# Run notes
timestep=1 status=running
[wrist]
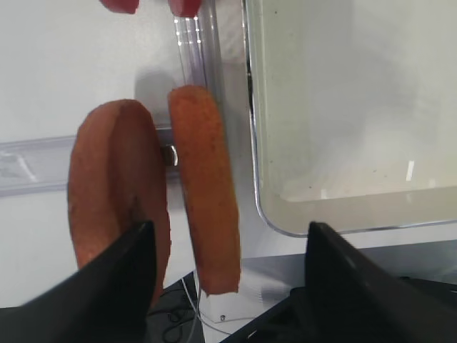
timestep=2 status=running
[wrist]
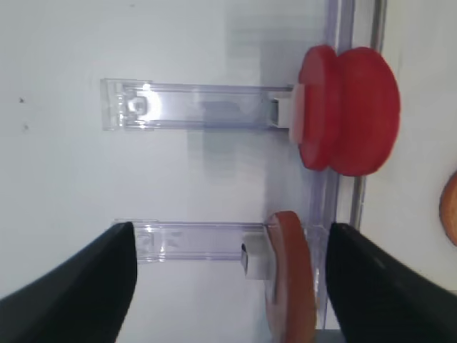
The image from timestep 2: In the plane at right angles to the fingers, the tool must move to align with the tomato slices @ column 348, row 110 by 7.1 cm to the right and 1.9 cm up.
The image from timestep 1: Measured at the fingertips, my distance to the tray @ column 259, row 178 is 9.0 cm.
